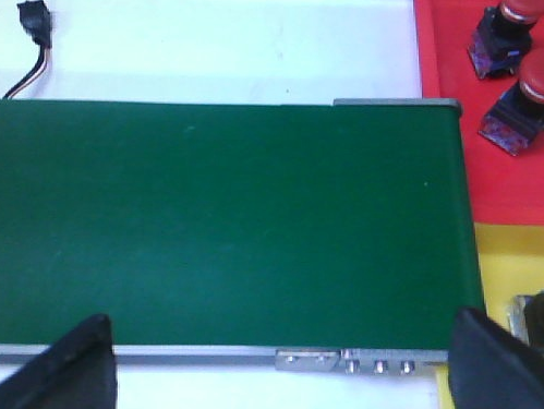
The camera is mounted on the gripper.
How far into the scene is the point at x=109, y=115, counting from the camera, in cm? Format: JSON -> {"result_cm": 32.4}
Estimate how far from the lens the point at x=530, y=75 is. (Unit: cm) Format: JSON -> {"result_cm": 33.5}
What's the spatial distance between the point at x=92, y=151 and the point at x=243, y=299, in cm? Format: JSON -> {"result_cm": 12.5}
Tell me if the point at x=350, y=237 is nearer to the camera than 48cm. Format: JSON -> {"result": true}
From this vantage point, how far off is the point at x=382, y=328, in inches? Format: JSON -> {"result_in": 10.9}
